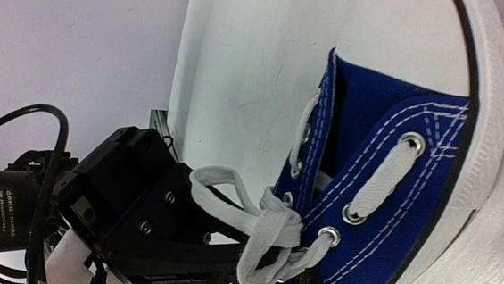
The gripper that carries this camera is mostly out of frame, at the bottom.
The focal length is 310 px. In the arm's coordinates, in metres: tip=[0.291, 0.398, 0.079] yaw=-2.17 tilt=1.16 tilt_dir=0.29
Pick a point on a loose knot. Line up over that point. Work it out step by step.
Loose knot: pixel (285, 227)
Spot straight below the gripper: (348, 260)
Error right in the picture: about -0.016 m
Error up in the picture: about 0.015 m
Picture right, in the arm's axes = (cos(yaw), sin(yaw)) = (cos(-2.17), sin(-2.17)) = (-0.564, -0.826)
Picture up, in the arm's axes = (-sin(yaw), cos(yaw)) = (0.826, -0.564)
Move = error right * picture right + error up * picture up = -0.016 * (-0.564, -0.826) + 0.015 * (0.826, -0.564) = (0.021, 0.005) m
Target = tip + move = (0.291, 0.398) + (0.021, 0.005) = (0.312, 0.403) m
Length of the move = sqrt(0.021^2 + 0.005^2) = 0.022 m
Already lined up (within 0.02 m)? 0.022 >= 0.02, so no
